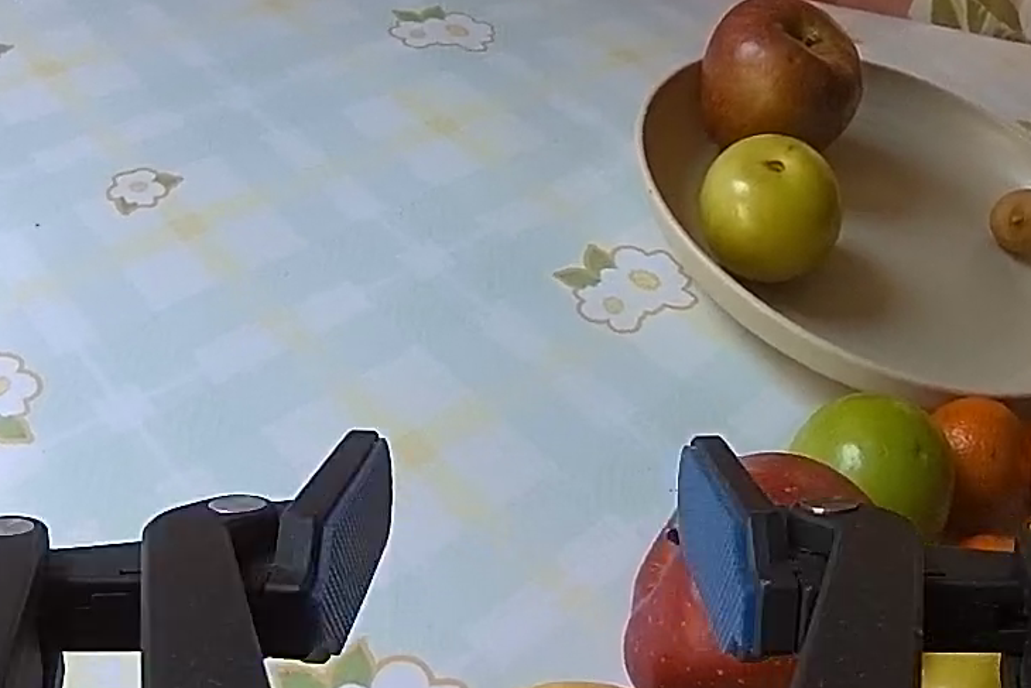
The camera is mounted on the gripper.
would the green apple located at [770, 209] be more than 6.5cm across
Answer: No
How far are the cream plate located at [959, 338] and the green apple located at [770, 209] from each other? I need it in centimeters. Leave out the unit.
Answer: 8.7
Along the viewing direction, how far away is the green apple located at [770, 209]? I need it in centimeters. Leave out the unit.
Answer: 32.1
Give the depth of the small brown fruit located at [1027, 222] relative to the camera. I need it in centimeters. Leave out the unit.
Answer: 37.3
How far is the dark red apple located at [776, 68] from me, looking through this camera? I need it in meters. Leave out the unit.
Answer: 0.361
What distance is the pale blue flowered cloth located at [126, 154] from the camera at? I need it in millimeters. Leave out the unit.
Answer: 341
